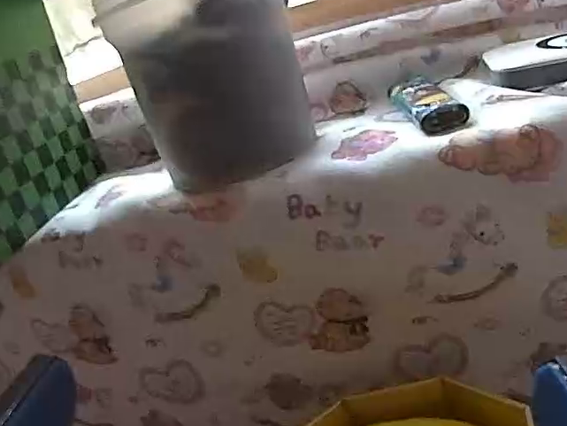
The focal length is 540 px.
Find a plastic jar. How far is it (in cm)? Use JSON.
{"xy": [199, 29], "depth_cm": 22.0}
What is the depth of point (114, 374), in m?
0.273
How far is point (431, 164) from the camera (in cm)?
20.7
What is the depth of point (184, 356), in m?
0.261
